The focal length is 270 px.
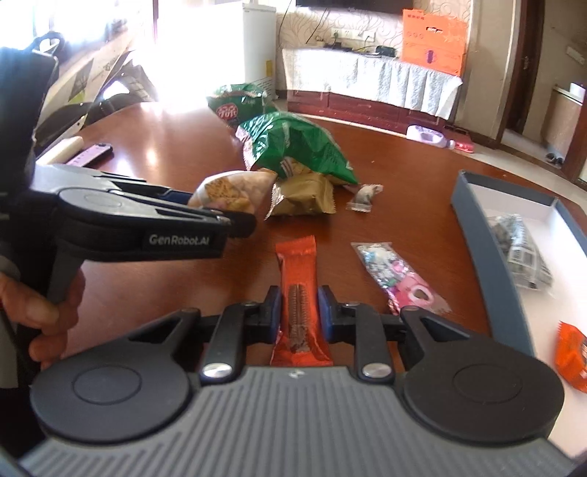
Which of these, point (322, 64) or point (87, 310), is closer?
point (87, 310)

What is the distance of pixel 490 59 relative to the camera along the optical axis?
4.469 feet

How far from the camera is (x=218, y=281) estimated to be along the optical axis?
0.20 meters

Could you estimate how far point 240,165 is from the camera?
0.34 m

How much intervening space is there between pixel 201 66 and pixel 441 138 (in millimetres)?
1776

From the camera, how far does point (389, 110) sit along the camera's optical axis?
1.67m

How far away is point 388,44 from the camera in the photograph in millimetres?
1697

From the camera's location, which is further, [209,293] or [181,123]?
[181,123]

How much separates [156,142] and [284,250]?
1.184 ft

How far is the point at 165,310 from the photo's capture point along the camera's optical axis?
17.8 cm

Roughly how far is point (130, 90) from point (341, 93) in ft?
4.42

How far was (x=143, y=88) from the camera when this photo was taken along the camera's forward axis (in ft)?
3.86

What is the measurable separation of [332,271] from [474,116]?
2.21 m

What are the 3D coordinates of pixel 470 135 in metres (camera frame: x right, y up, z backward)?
(1.390, 0.714, -1.793)

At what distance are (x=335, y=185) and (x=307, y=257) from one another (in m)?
0.14

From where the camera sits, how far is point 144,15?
1462mm

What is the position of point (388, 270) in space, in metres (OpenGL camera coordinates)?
(0.065, -0.033, -0.185)

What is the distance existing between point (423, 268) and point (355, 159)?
19.7 cm

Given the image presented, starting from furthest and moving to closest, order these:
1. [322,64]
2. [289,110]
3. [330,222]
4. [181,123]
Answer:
[289,110]
[322,64]
[181,123]
[330,222]

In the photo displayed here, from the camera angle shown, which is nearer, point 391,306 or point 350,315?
point 350,315

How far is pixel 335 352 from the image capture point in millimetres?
157

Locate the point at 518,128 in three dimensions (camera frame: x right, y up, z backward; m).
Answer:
(2.782, 1.209, -2.423)

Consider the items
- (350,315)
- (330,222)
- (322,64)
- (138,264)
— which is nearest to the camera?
(350,315)
